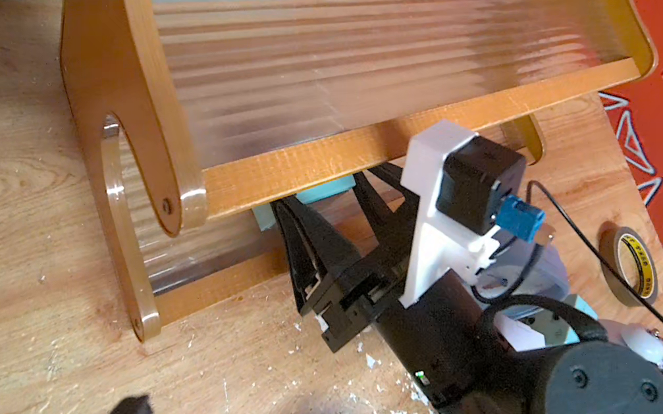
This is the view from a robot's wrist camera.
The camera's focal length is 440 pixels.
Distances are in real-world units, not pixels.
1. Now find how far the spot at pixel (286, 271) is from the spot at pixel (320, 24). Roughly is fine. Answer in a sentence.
That's roughly 17 centimeters.
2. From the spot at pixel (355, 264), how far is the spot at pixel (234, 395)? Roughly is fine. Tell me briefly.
14 centimeters
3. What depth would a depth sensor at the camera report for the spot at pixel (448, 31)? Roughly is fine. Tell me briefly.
Roughly 31 centimeters from the viewpoint.
